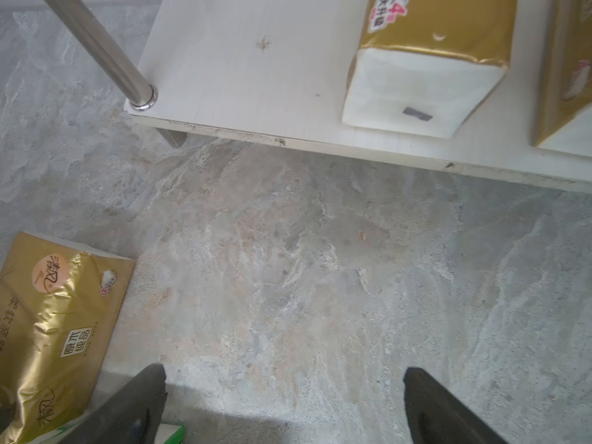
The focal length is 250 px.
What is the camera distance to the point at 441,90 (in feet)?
0.550

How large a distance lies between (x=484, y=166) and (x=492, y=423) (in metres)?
0.204

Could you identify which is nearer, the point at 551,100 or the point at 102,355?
the point at 551,100

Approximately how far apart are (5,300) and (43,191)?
181mm

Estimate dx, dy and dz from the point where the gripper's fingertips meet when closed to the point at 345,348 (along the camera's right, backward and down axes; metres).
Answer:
(0.052, -0.148, 0.061)

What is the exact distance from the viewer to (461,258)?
253 mm

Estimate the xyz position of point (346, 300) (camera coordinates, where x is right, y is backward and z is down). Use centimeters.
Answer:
(5.0, -25.2, 7.5)

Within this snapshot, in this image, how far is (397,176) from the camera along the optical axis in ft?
0.920

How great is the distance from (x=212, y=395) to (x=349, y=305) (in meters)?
0.161

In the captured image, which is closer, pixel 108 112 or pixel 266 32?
pixel 266 32

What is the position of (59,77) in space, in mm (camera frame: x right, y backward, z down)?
(-367, -375, -208)

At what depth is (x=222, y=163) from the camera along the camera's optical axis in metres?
0.306

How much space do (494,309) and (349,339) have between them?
0.137 metres

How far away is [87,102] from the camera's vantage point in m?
0.356

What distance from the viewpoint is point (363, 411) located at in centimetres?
22.6

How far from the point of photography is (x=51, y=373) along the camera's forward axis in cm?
20.0

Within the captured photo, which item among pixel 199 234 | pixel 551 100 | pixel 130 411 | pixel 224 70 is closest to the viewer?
pixel 130 411

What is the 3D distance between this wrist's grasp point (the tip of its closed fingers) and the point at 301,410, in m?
0.178

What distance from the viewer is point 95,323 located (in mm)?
237

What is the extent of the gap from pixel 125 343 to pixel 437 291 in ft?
1.097

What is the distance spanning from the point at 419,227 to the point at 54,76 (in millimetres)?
559

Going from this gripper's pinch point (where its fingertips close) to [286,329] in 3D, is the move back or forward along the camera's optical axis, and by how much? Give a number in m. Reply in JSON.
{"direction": "forward", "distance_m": 0.158}

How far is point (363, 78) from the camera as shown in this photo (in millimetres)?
172

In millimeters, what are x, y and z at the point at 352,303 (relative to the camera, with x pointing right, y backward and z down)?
(56, -251, 77)

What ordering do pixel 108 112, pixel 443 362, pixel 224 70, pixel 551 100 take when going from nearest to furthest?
pixel 551 100
pixel 443 362
pixel 224 70
pixel 108 112

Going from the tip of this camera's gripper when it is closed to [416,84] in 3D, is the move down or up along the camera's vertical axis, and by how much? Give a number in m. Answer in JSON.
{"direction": "up", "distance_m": 0.137}

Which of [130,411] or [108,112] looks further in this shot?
[108,112]
